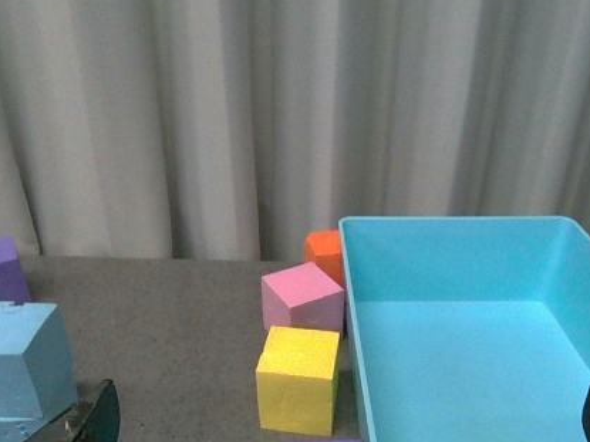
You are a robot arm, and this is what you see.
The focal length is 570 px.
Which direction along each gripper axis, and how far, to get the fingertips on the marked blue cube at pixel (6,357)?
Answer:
Go 0.199 metres to the left, 0.169 metres down and 0.218 metres forward.
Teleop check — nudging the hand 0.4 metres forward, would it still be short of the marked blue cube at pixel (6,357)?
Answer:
No
